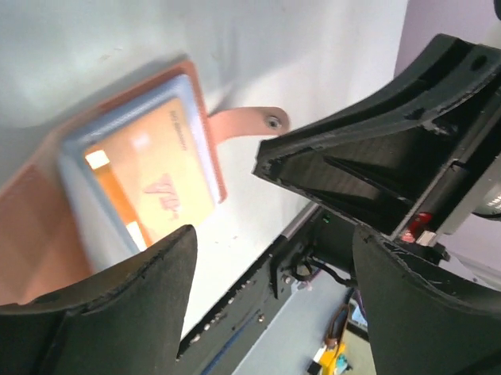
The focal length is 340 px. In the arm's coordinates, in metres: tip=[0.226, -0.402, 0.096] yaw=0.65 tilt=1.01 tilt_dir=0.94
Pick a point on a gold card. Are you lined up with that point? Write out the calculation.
Gold card: pixel (143, 162)
Going straight down, the gripper lands at: (160, 181)
Error right in the image ≈ -0.007 m
Error up in the image ≈ 0.015 m
Image right, in the arm's axes = (cos(yaw), sin(yaw)) = (cos(0.65), sin(0.65)) = (0.796, 0.605)
Image up, in the arm's axes = (-sin(yaw), cos(yaw)) = (-0.605, 0.796)
Move = error right · image right + error up · image up = -0.007 · (0.796, 0.605) + 0.015 · (-0.605, 0.796) = (-0.015, 0.008) m
New position = tip + move = (0.226, -0.402) + (-0.015, 0.008) = (0.211, -0.394) m
Length of the move = √((-0.015)² + 0.008²) = 0.017 m
Lined up (within 0.02 m)? 0.017 < 0.02, so yes
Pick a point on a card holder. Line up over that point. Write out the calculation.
Card holder: pixel (14, 257)
Going straight down, the gripper lands at: (160, 181)
Error right in the image ≈ -0.070 m
Error up in the image ≈ -0.006 m
Image right, in the arm's axes = (cos(yaw), sin(yaw)) = (cos(0.65), sin(0.65)) = (0.796, 0.605)
Image up, in the arm's axes = (-sin(yaw), cos(yaw)) = (-0.605, 0.796)
Move = error right · image right + error up · image up = -0.070 · (0.796, 0.605) + (-0.006) · (-0.605, 0.796) = (-0.052, -0.047) m
New position = tip + move = (0.226, -0.402) + (-0.052, -0.047) = (0.174, -0.449) m
Length of the move = √((-0.052)² + (-0.047)²) = 0.070 m
Lined up to begin with (within 0.02 m)? 0.070 ≥ 0.02, so no
